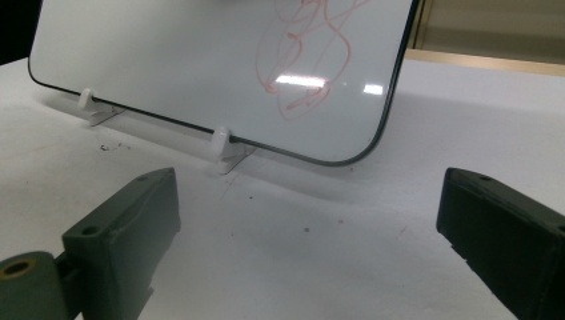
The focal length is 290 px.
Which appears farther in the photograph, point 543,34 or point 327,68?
point 543,34

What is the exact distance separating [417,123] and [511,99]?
10.6cm

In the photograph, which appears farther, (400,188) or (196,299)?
(400,188)

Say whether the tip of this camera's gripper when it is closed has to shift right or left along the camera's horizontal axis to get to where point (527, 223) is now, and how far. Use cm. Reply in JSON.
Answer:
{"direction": "right", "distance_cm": 4.5}

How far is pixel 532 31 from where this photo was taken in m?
1.121

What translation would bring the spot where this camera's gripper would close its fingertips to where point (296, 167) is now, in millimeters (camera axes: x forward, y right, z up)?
(108, 2, 1)

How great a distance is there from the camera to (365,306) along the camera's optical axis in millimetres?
139

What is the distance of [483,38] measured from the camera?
3.910ft

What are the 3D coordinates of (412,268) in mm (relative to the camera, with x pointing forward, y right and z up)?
(152, 69, -58)

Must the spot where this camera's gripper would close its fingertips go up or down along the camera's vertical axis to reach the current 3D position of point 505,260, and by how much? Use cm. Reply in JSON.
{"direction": "down", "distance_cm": 1.8}

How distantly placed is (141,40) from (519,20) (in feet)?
4.659

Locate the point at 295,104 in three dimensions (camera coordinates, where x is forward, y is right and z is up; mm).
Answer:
(192, 9, 36)

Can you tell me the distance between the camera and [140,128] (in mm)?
279

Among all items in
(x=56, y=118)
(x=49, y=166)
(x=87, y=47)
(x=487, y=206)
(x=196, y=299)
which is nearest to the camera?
(x=487, y=206)

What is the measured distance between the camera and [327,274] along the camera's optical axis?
153 mm

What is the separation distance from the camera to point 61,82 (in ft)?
0.990

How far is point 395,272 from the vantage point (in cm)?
15.2

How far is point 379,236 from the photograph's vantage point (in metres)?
0.169

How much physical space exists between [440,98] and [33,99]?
463mm

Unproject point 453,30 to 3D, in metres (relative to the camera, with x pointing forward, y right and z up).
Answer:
(1.217, 0.727, 0.549)

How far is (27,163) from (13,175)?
1.5 cm

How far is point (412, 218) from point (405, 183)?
3.1cm

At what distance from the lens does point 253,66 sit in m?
0.206

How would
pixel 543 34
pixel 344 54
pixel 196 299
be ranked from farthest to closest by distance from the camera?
pixel 543 34
pixel 344 54
pixel 196 299

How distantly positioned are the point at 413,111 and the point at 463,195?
20.9cm

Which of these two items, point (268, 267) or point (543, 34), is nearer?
point (268, 267)

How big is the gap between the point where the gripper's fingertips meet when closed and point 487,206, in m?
0.059
